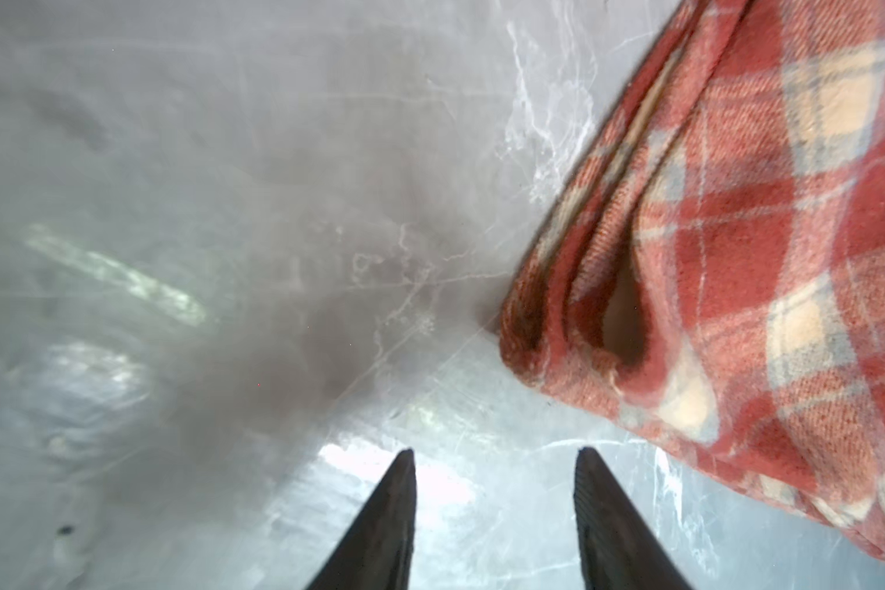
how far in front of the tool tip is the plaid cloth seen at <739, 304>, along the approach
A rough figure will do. 8 cm
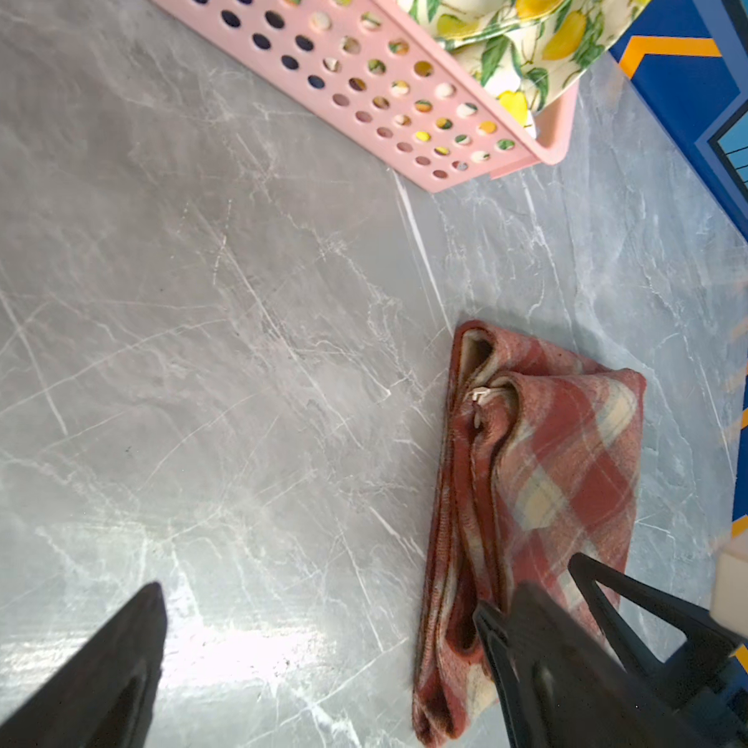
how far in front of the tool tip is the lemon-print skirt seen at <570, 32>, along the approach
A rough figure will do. 20 cm
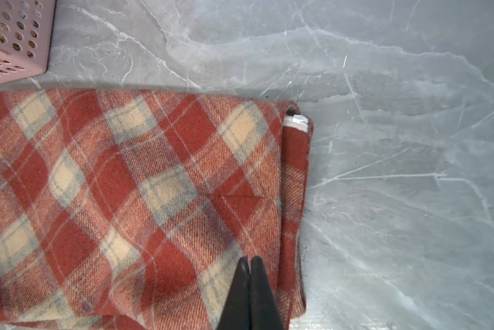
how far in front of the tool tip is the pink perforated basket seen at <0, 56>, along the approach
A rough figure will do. 22 cm
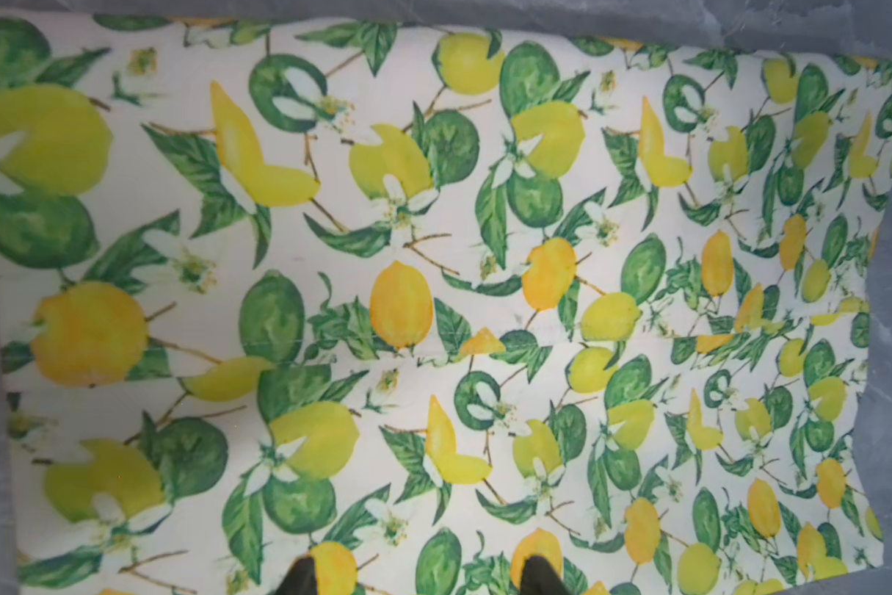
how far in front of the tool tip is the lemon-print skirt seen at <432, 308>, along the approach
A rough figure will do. 8 cm
